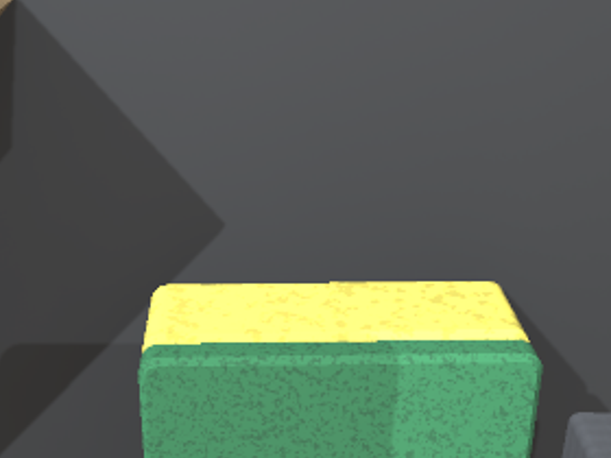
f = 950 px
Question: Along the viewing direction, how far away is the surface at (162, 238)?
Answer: 15.8 centimetres.

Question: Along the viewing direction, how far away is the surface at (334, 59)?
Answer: 14.8 centimetres.

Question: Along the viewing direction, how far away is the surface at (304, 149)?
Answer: 15.4 centimetres.

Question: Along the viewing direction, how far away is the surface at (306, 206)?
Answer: 15.8 centimetres.

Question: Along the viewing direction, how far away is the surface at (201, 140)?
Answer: 15.2 centimetres.

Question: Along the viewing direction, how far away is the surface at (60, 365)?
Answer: 16.7 centimetres.

